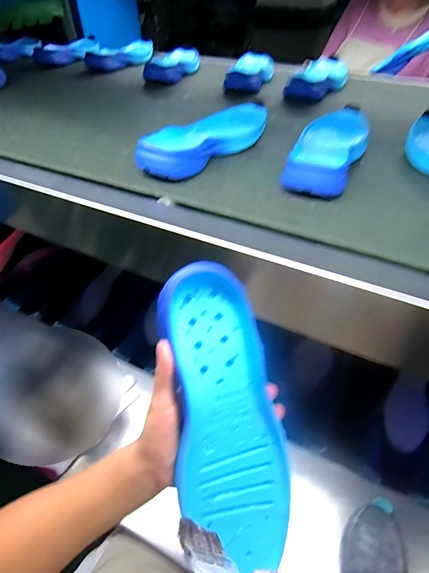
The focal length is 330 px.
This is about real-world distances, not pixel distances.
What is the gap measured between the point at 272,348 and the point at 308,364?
0.08m

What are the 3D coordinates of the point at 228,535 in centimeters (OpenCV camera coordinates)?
(1.1, 20.2, 27.1)

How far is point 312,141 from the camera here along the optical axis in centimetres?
50.8

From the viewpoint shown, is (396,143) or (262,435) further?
(396,143)

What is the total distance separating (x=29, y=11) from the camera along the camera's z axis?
3.089 ft

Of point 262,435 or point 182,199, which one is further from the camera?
point 182,199

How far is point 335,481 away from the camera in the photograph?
564 millimetres

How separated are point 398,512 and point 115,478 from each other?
487 millimetres

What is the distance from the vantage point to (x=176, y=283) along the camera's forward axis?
0.910 ft

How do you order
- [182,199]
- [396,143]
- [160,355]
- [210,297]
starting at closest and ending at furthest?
1. [160,355]
2. [210,297]
3. [182,199]
4. [396,143]

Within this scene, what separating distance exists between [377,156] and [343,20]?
0.94m

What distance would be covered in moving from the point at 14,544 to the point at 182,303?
0.23 meters

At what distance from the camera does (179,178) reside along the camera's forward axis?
44.6 cm

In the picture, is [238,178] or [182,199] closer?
[182,199]

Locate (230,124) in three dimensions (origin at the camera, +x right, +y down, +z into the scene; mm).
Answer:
(25, -260, 536)

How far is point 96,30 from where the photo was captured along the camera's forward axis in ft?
3.68

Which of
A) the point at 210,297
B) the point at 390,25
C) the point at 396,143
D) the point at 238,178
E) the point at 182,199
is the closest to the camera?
the point at 210,297

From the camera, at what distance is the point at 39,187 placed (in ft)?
1.43

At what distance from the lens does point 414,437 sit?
0.63 meters

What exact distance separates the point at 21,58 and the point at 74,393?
3.087 ft

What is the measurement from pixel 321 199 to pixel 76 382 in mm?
460

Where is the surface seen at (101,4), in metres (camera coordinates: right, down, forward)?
(-0.365, -0.910, 1.075)

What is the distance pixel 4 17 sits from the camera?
887 millimetres
